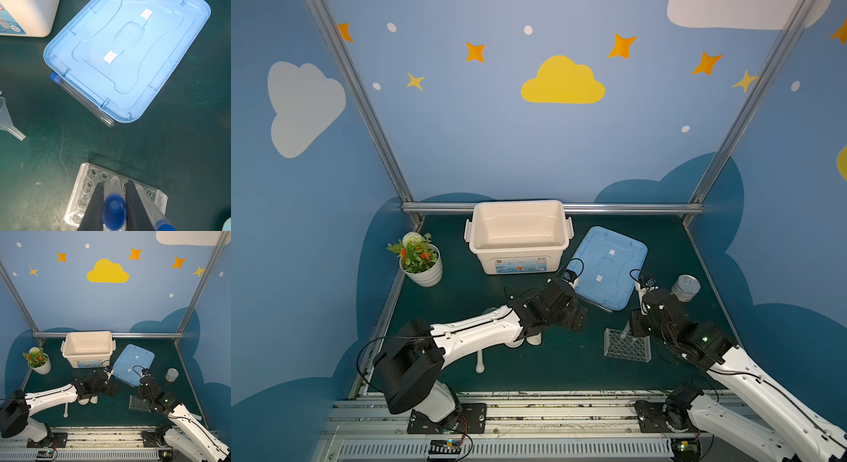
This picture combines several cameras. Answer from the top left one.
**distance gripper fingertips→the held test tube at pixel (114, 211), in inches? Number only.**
0.7

